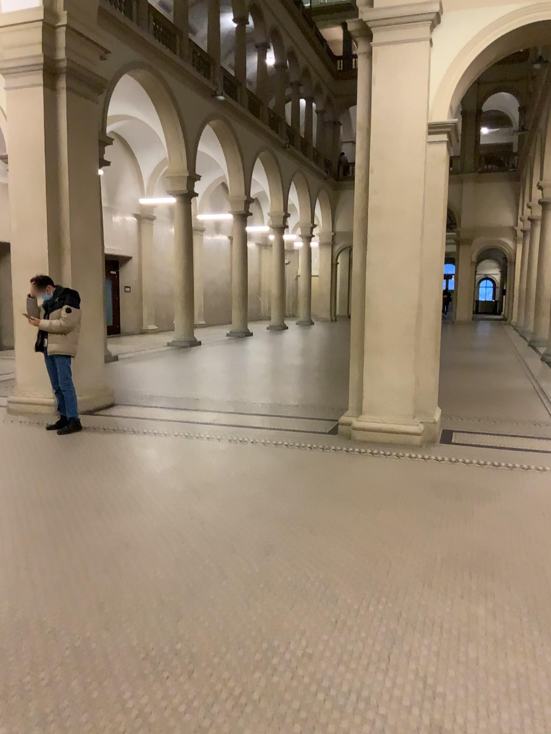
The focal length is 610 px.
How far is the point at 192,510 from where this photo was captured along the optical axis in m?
4.27

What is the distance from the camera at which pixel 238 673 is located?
2469mm

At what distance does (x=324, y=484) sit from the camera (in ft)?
16.0

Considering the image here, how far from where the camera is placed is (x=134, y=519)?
161 inches

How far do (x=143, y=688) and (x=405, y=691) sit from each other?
102 cm

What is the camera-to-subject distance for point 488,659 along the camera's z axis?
258 cm

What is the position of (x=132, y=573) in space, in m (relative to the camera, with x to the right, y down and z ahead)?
(-0.77, 1.17, 3.31)

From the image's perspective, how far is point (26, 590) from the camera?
3111 mm

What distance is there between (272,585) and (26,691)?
1.28 meters

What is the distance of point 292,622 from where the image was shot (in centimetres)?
285

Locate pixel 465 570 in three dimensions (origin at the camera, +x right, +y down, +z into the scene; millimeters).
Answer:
(1060, 1179, 3393)

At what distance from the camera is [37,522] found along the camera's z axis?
401 centimetres

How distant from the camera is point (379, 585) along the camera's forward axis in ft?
10.5

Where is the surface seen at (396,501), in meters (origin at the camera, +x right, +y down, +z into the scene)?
(0.89, 1.05, 4.48)

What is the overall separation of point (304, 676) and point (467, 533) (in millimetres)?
1843
